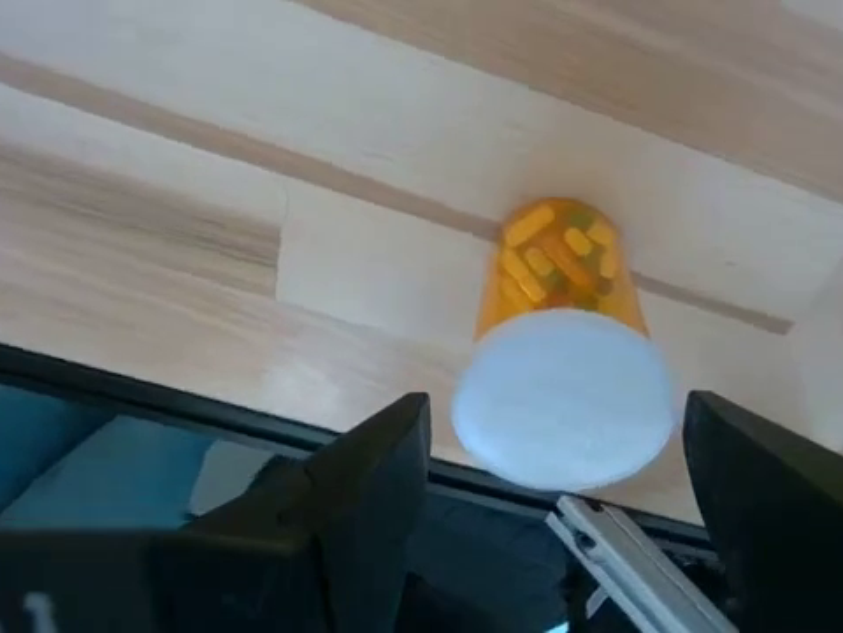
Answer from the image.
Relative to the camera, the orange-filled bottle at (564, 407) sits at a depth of 11 cm.
